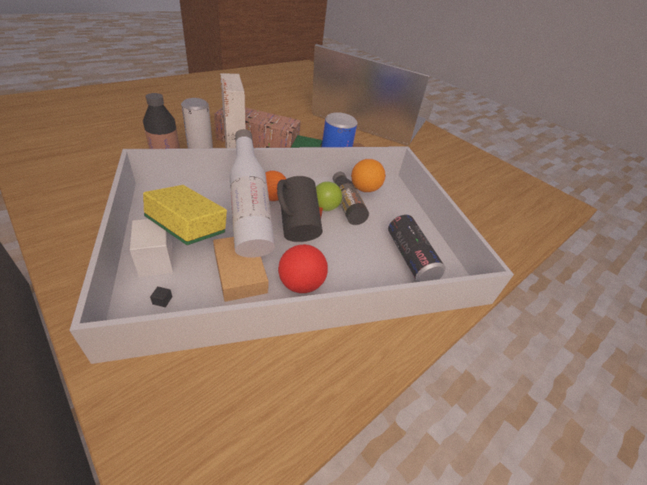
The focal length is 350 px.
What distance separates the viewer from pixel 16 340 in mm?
791

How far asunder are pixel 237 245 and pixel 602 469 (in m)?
1.283

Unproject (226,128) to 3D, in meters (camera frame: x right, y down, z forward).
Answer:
(-0.195, -0.231, 0.710)

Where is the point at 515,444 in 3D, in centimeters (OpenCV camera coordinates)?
(58.2, 61.3, 106.7)

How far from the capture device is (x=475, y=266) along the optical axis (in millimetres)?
618

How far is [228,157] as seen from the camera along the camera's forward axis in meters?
0.720

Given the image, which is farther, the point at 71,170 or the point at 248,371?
the point at 71,170

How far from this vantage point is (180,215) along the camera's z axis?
0.492 meters

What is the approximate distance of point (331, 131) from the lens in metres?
0.791

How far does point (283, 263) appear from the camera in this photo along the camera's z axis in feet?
1.710

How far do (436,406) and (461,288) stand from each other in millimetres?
756

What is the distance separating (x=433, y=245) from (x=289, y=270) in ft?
1.041

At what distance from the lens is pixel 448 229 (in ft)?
2.252

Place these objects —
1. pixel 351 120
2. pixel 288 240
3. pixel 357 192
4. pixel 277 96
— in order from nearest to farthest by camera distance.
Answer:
pixel 288 240 → pixel 357 192 → pixel 351 120 → pixel 277 96

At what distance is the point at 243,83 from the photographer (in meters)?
1.177

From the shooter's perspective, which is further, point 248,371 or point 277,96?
point 277,96

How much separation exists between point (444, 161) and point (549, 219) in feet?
0.959

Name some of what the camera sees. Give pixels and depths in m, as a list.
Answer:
- box (232, 107): 0.685 m
- cube (161, 297): 0.498 m
- can (196, 123): 0.720 m
- sponge (184, 213): 0.498 m
